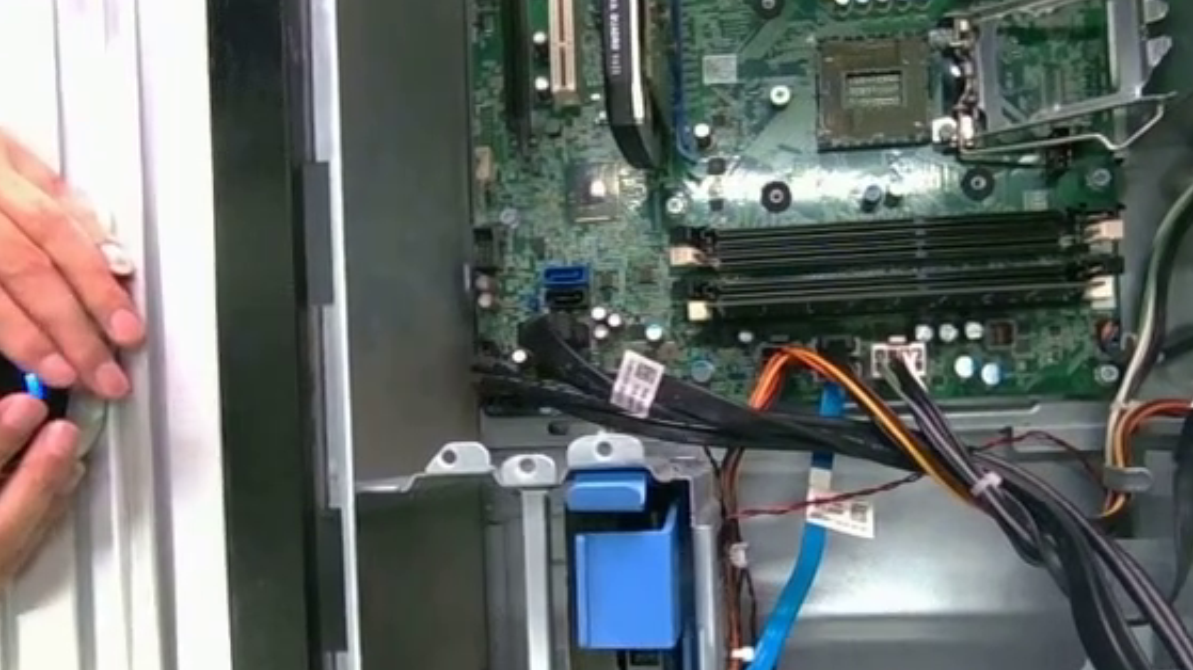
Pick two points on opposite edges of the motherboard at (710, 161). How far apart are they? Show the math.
Actual span ~ 24.3 cm
Edges: (474, 161), (1117, 161)
Apparent span = 1117 - 474 = 643 px
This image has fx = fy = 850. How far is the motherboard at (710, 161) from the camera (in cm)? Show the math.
Distance from the camera = focal length * actual span / apparent span = 850 * 24.3 / 643 = 32.1 cm
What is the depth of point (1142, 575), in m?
0.240
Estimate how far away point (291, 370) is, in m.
0.181
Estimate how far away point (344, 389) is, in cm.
18.6
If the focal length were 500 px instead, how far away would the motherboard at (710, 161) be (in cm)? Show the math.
Distance from the camera = focal length * actual span / apparent span = 500 * 24.3 / 643 = 18.9 cm
